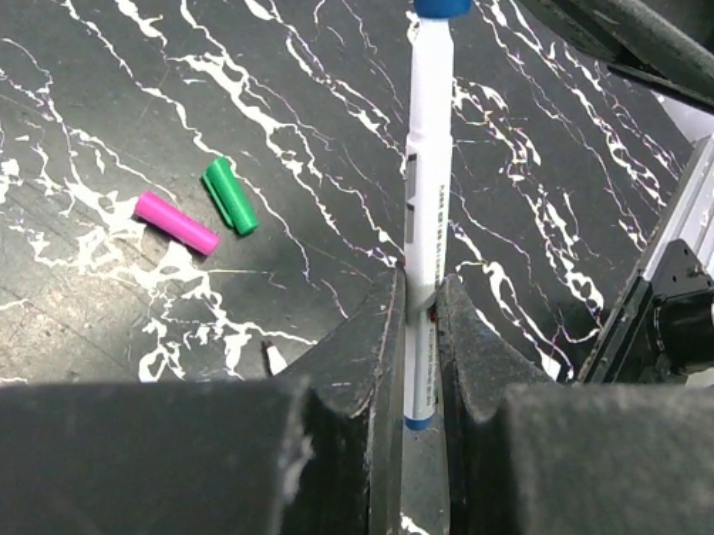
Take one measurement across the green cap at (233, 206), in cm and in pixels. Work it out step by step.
Physical size: about 4.1 cm
Endpoints: (212, 164), (247, 234)
Size in the image = sqrt((247 - 212)^2 + (234 - 164)^2) = 78 px
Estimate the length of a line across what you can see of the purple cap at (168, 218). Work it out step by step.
Physical size: about 4.2 cm
Endpoints: (138, 200), (216, 247)
Size in the image = sqrt((216 - 138)^2 + (247 - 200)^2) = 91 px
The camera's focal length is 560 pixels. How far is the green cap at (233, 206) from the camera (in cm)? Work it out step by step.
Distance from the camera = focal length * physical size / size in the image = 560 * 4.1 / 78 = 29.4 cm
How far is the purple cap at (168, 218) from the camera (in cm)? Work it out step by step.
Distance from the camera = focal length * physical size / size in the image = 560 * 4.2 / 91 = 25.8 cm
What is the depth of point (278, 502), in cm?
3.1
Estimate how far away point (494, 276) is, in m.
0.39
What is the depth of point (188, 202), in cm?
28.8
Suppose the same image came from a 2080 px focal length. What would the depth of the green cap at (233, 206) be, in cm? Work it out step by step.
Distance from the camera = focal length * physical size / size in the image = 2080 * 4.1 / 78 = 109.3 cm
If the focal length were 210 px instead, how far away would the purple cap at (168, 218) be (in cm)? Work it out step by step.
Distance from the camera = focal length * physical size / size in the image = 210 * 4.2 / 91 = 9.7 cm
